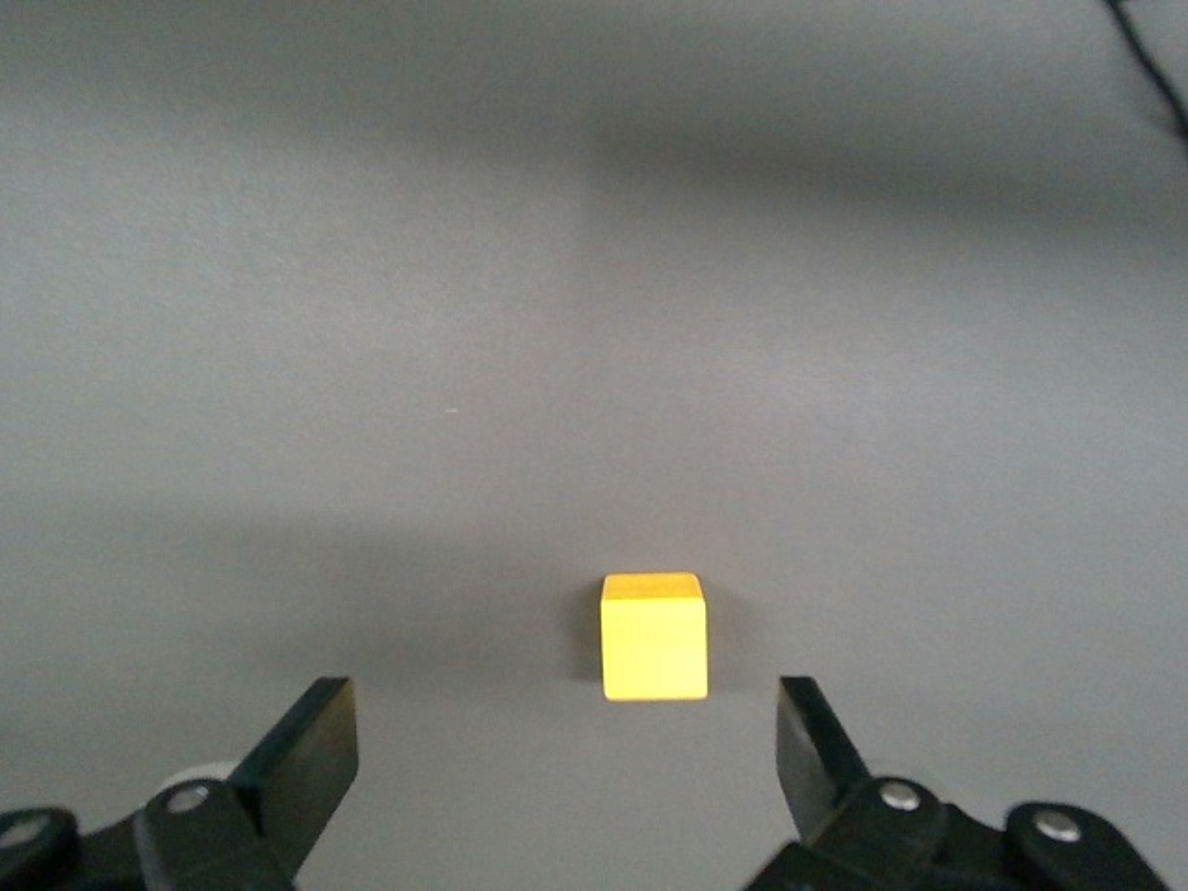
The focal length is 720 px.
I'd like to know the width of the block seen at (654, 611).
Something like 5.0cm.
